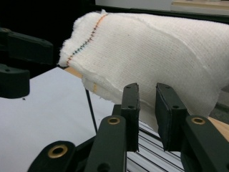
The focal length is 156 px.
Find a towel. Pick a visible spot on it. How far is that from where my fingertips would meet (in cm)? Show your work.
Where the fingertips would meet: pixel (145, 94), depth ≈ 11.2 cm
Towel: pixel (161, 54), depth ≈ 10.8 cm
Forward = object depth - fingertip depth = 10.8 - 11.2 = -0.4 cm
Right of the fingertips ≈ 1.1 cm
Down from the fingertips ≈ -2.9 cm
Distance = √(forward² + right² + down²) = √((-0.4)² + 1.1² + (-2.9)²) = 3.1 cm
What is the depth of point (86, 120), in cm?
39.9
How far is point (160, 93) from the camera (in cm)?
9.2
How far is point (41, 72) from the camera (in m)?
1.558
